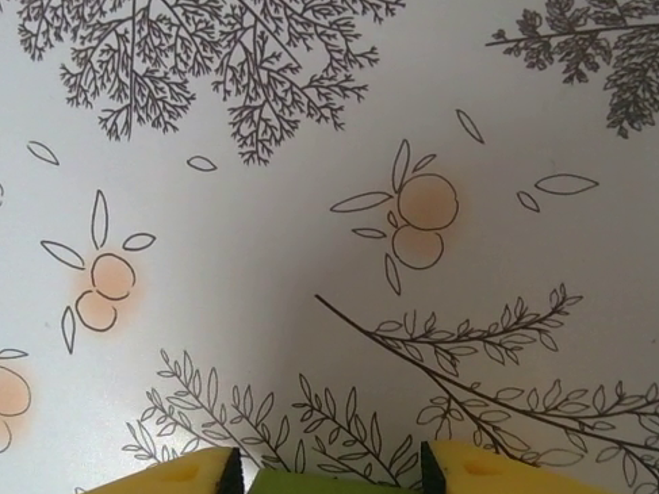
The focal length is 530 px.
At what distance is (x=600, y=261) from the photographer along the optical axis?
86 millimetres

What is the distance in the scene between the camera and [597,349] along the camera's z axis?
0.287ft

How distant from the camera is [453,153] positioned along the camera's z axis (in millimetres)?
89

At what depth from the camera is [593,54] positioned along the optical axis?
3.31 inches

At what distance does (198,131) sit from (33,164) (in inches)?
1.40

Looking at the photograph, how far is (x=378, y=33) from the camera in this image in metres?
0.090

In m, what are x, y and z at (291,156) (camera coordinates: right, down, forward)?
(-0.007, -0.016, 0.094)

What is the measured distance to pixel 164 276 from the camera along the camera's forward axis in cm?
10.0

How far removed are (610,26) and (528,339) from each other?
2.02 inches

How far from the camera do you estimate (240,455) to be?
0.099 m

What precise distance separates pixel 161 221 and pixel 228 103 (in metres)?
0.025

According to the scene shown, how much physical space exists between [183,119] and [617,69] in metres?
0.073

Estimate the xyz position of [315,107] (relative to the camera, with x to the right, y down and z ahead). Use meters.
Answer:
(-0.002, -0.024, 0.093)

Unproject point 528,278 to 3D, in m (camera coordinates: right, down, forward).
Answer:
(0.033, 0.005, 0.089)

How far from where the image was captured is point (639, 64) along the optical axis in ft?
0.272

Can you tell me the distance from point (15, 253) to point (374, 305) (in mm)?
73

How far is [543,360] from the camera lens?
0.089 meters

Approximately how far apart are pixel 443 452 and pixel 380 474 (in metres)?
0.017
